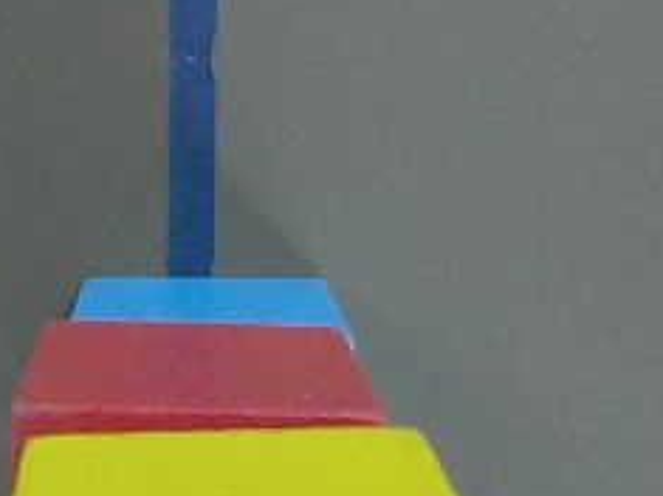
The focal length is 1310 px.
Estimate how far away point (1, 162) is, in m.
0.275
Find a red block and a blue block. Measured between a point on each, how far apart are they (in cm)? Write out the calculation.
Red block: at (100, 379), depth ≈ 19.5 cm
Blue block: at (300, 302), depth ≈ 25.4 cm
Gap across the image ≈ 3.7 cm
Depth gap = 25.4 - 19.5 = 5.9 cm
Distance = sqrt(gap across the image^2 + depth gap^2) = sqrt(3.7^2 + 5.9^2) = 7.0 cm
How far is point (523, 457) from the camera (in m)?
0.275
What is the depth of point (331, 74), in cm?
27.2
